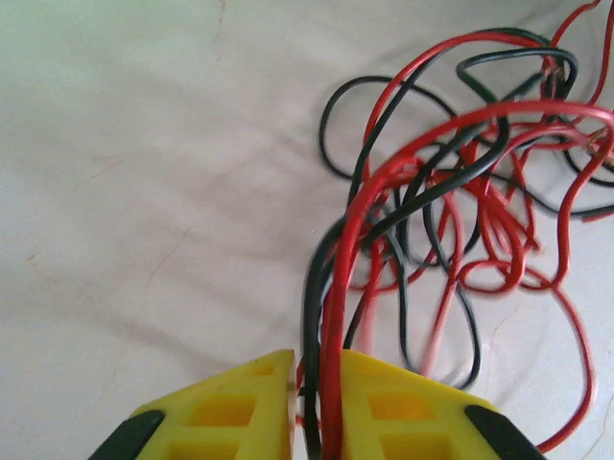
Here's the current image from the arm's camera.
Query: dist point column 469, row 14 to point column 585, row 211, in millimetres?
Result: about 125 mm
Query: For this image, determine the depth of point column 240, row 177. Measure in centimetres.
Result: about 16.7 cm
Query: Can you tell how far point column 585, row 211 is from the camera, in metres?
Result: about 0.194 m
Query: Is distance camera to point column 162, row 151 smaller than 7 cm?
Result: no
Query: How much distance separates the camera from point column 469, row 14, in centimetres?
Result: about 21.2 cm
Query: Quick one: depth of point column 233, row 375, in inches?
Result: about 3.1 in
